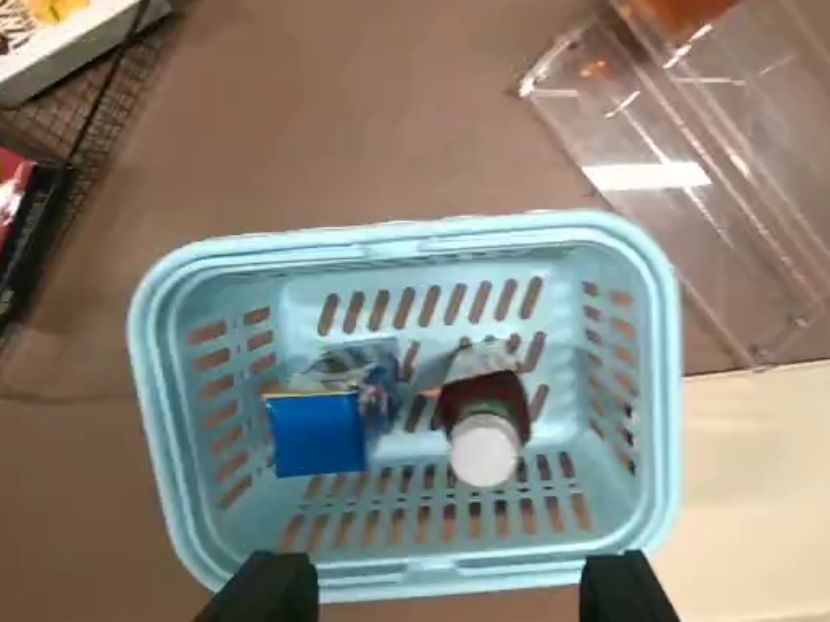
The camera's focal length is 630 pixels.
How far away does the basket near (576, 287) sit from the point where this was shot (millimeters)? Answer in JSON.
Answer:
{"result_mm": 529}
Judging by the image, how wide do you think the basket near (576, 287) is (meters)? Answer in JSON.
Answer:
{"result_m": 0.32}
